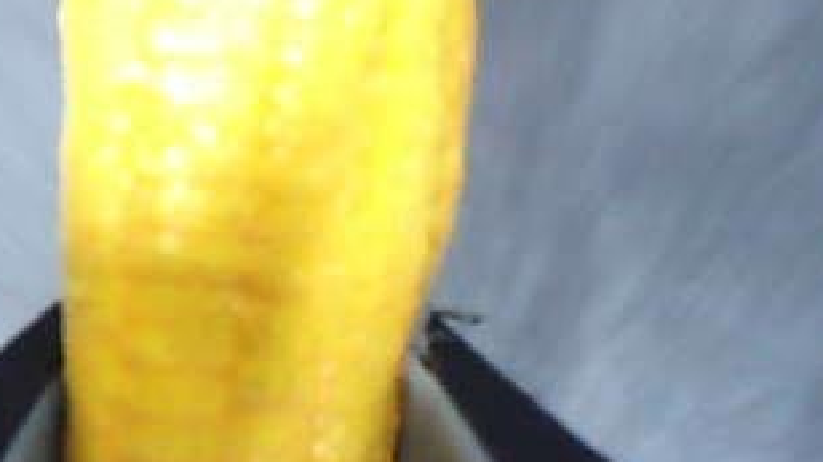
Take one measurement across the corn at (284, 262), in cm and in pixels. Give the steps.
Physical size ≈ 3.3 cm
Opposite edges: (64, 254), (432, 268)
Size in the image = √((432 − 64)² + (268 − 254)²) = 368 px
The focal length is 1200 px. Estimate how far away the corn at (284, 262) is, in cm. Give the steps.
Depth = focal length × physical size / size in the image = 1200 × 3.3 / 368 = 10.8 cm
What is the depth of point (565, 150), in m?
0.183
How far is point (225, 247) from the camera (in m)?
0.100
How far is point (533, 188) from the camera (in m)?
0.183
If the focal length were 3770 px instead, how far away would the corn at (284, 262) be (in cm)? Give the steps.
Depth = focal length × physical size / size in the image = 3770 × 3.3 / 368 = 33.8 cm
